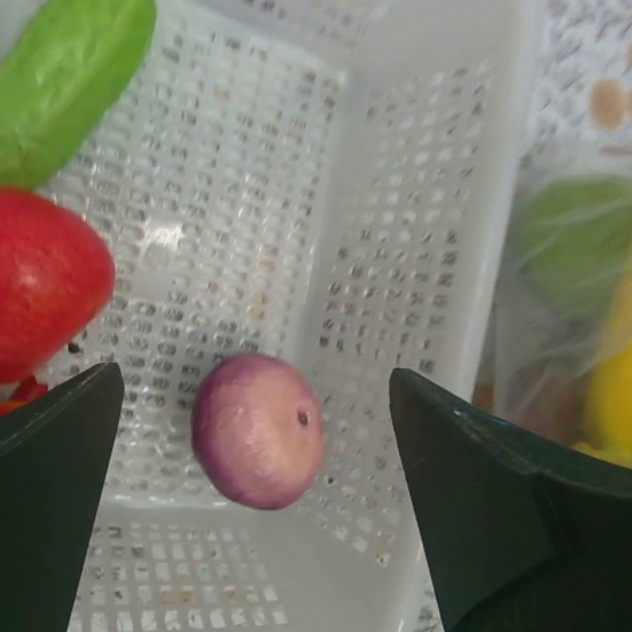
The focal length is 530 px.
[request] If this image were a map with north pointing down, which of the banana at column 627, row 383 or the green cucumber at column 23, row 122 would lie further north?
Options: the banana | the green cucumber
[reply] the banana
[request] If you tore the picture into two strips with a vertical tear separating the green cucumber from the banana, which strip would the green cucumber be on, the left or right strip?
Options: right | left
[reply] left
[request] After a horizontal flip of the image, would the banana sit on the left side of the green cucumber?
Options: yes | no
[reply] yes
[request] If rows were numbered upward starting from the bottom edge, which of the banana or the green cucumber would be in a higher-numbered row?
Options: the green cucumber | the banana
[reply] the green cucumber
